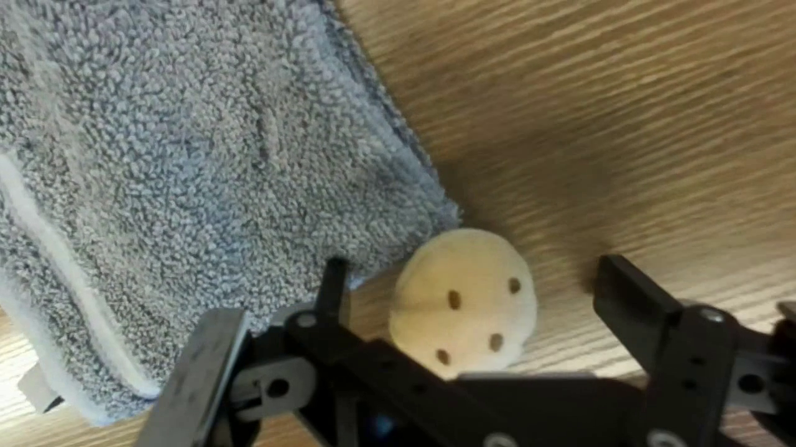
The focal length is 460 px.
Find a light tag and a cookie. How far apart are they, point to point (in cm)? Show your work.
Light tag: at (40, 388), depth ≈ 20.3 cm
Cookie: at (464, 298), depth ≈ 14.9 cm
Offset in the image plane ≈ 18.7 cm
Depth offset = 20.3 - 14.9 = 5.4 cm
Total distance = sqrt(offset in the image plane^2 + depth offset^2) = sqrt(18.7^2 + 5.4^2) = 19.5 cm
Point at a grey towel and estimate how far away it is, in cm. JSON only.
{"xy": [186, 155], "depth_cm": 15.7}
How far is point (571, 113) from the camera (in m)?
0.148
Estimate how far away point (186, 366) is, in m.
0.096
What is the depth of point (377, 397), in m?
0.083
